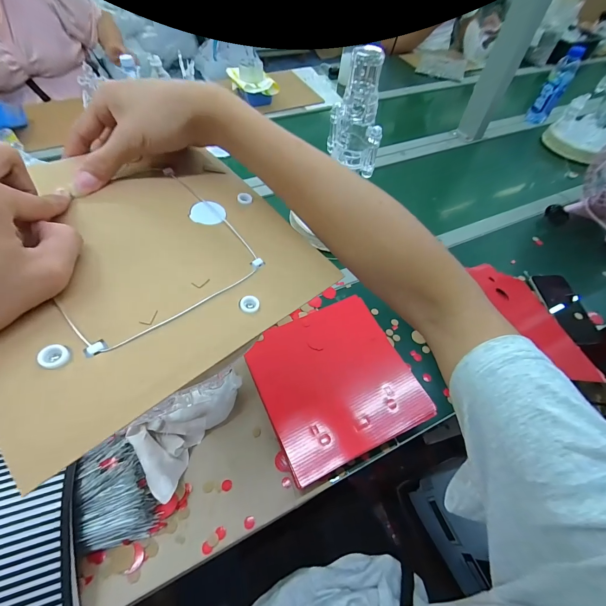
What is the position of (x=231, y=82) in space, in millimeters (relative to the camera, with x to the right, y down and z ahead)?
(-256, -792, 1089)

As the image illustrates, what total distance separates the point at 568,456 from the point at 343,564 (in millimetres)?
434

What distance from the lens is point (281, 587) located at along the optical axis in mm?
437

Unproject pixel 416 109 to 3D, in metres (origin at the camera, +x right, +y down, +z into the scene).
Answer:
(0.628, -1.066, 1.674)

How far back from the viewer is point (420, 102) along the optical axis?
165.1 centimetres

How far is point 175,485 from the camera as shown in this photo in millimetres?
393

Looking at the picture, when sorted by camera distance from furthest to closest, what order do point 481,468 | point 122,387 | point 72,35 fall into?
point 72,35
point 481,468
point 122,387

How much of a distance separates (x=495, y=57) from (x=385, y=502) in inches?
57.57

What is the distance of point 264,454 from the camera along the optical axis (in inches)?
17.50

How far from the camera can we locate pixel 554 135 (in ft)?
3.543

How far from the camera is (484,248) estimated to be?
926 millimetres

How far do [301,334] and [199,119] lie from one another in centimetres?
33.6

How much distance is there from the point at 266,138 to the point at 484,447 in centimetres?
26.7

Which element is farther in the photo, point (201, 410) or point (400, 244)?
point (201, 410)

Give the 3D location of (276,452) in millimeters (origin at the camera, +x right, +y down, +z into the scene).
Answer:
(-39, 220, 447)

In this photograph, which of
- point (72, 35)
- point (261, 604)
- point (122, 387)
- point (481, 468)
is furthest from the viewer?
point (72, 35)

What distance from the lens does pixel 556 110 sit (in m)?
1.123

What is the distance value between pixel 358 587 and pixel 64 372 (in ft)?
1.611

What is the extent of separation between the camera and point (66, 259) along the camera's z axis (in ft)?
0.578

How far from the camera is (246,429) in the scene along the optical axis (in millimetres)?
462

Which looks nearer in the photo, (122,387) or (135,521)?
(122,387)

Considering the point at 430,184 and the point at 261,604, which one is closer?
the point at 261,604

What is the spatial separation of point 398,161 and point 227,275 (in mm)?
924
